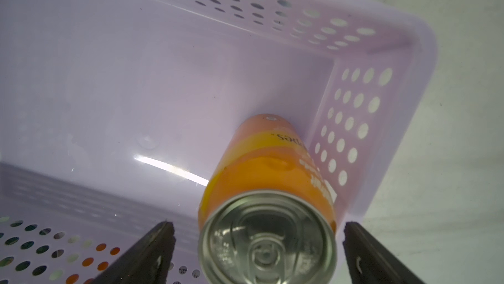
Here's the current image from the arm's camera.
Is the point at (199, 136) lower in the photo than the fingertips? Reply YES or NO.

NO

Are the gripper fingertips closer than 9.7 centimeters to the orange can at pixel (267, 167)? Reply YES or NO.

YES

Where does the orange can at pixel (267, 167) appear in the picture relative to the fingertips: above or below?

above

